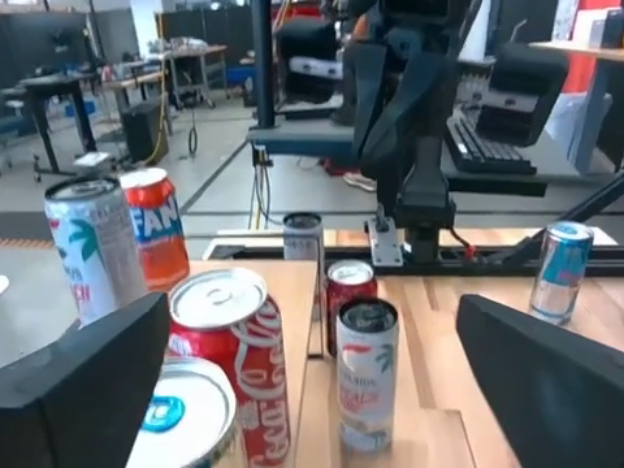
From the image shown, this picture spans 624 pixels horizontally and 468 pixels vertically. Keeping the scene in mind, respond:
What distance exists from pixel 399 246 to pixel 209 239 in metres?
2.078

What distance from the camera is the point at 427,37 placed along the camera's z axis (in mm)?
275

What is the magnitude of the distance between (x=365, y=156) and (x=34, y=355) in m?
0.213

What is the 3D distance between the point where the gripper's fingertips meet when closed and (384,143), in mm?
171

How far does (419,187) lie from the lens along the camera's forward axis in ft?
2.172

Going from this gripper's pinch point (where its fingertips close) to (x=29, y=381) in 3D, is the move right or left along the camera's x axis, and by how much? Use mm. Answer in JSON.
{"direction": "left", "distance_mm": 42}

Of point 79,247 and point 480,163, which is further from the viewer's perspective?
point 480,163

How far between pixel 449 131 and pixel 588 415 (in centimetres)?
124.3

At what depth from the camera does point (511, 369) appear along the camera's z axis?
8.9 centimetres

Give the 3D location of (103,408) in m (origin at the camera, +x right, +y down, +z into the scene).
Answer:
(-0.037, 0.031, 0.071)

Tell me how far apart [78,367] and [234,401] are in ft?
0.285

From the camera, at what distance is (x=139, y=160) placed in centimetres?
422.8

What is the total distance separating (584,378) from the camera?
0.072m

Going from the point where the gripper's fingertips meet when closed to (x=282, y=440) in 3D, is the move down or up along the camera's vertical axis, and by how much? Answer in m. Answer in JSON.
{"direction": "down", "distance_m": 0.104}

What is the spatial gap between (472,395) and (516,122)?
1.103 feet

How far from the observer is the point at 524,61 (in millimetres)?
258

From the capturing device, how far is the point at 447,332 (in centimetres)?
59.6

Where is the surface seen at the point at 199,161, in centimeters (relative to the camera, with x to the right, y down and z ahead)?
(-115.8, -73.9, 424.4)

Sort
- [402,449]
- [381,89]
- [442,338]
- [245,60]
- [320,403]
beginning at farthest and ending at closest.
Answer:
1. [245,60]
2. [442,338]
3. [320,403]
4. [402,449]
5. [381,89]

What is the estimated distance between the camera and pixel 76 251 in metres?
0.286

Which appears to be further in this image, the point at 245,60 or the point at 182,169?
the point at 245,60

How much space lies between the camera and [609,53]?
7.809 feet

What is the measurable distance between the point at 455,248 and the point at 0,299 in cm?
245.0

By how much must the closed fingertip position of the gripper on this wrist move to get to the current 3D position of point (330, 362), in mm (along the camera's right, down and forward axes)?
(22, 145, 436)

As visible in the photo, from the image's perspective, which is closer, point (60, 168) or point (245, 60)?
point (60, 168)

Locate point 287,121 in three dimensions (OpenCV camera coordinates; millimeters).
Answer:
(-71, -320, 1203)

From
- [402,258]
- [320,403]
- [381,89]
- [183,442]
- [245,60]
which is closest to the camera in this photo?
[183,442]
